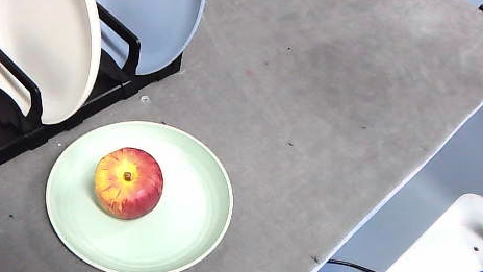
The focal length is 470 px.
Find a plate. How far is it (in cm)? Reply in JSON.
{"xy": [186, 218], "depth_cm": 52.1}
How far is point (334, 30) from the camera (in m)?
0.740
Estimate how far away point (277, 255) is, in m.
0.515
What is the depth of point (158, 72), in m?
0.623
